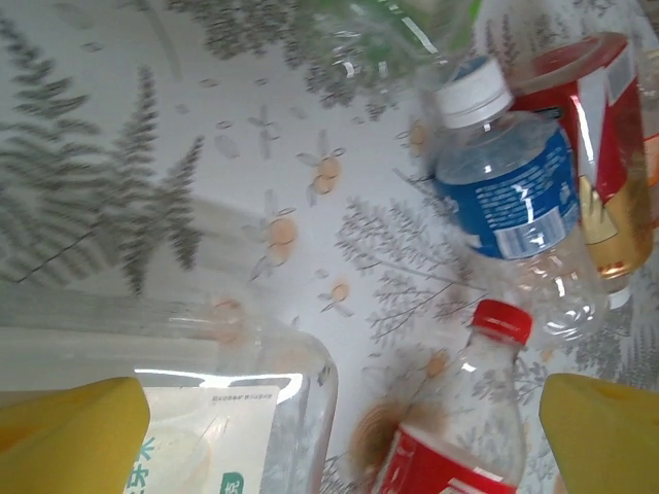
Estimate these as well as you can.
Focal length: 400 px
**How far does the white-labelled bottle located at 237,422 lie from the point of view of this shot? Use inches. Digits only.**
6.6

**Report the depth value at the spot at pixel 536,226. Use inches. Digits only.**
7.3

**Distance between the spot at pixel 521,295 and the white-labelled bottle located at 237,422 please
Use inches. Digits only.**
6.1

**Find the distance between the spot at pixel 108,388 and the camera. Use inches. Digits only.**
3.3

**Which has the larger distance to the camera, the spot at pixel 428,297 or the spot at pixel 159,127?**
spot at pixel 428,297

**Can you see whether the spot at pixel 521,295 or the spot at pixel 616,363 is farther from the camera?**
spot at pixel 616,363

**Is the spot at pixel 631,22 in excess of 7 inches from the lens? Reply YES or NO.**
YES

